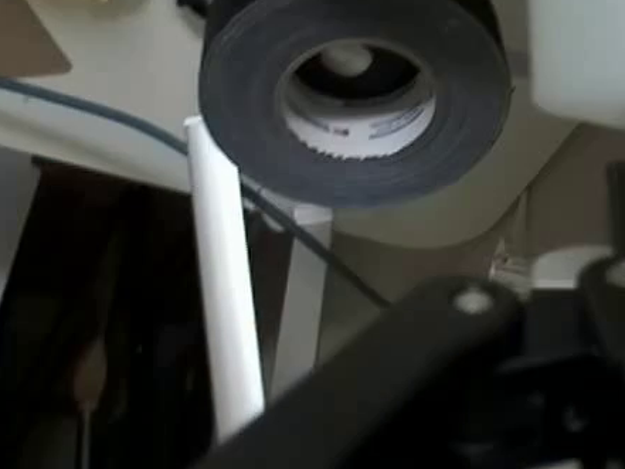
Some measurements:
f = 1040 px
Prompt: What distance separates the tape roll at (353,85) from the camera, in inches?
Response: 21.6 inches

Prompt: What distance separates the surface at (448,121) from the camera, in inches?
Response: 20.9 inches

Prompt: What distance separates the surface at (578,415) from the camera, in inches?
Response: 3.9 inches

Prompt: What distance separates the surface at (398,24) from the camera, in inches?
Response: 19.0 inches

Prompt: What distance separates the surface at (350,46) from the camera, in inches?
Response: 20.5 inches

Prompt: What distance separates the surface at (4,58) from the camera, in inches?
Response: 34.6 inches

